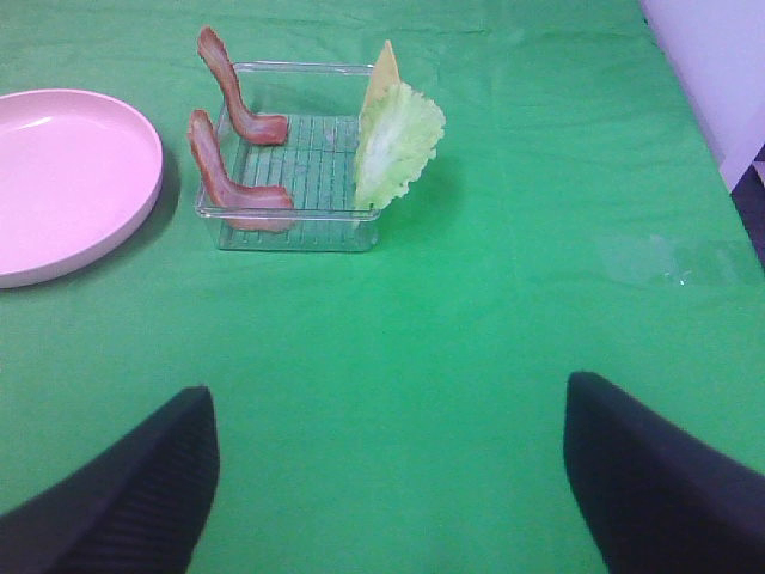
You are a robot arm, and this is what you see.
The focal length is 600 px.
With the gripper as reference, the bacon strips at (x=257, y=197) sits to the left.
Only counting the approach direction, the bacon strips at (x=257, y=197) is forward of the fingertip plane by 36 centimetres.
